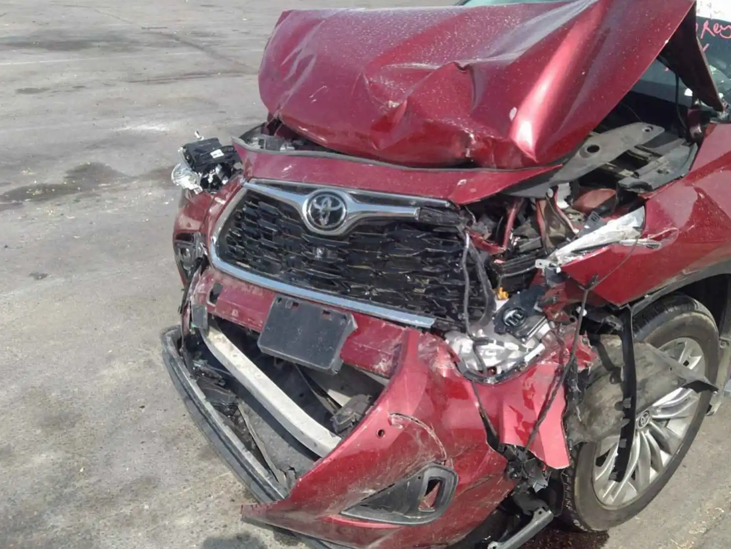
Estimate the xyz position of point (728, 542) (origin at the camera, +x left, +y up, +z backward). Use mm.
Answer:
(-1389, -1024, -2771)

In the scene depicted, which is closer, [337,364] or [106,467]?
[337,364]

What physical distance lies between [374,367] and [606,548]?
1.29 metres

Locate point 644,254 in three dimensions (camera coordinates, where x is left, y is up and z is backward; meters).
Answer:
(-0.86, 0.06, -2.21)

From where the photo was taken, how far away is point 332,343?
2.27 m

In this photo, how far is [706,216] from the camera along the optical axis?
7.76ft

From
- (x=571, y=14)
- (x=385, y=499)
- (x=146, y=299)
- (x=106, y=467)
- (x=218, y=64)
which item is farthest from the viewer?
(x=218, y=64)

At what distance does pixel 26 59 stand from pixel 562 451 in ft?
35.3

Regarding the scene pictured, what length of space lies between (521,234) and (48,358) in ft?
8.73

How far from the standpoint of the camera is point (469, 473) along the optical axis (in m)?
2.06

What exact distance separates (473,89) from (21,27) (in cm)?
1317

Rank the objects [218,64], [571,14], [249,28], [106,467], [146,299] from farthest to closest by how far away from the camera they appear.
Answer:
[249,28], [218,64], [146,299], [106,467], [571,14]

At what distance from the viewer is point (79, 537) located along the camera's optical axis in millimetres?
2784

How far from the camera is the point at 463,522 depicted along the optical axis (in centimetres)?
217

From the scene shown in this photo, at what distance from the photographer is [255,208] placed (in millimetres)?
2666

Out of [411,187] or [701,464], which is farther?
[701,464]

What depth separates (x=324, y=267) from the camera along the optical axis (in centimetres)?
244

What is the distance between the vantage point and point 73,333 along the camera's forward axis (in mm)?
4072

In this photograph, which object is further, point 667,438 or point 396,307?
point 667,438

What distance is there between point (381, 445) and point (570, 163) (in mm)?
1139

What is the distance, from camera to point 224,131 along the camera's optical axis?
749 cm

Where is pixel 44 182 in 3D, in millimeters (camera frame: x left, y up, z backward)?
(2621, 755, -6133)

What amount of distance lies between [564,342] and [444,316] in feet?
1.20
